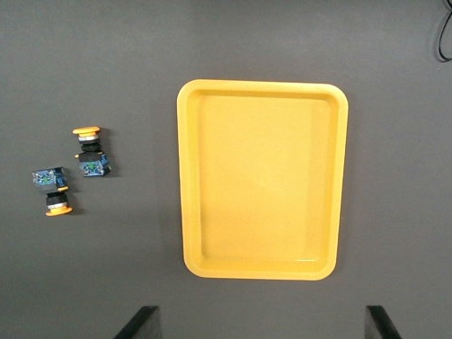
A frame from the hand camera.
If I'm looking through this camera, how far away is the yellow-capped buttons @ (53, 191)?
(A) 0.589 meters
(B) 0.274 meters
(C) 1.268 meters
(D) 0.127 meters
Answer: A
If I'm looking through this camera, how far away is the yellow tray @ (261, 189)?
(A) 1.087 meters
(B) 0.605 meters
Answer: B
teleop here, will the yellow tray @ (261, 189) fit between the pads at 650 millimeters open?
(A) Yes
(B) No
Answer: A
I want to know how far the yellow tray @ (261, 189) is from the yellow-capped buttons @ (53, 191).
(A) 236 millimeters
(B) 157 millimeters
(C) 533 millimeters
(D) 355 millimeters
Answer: D
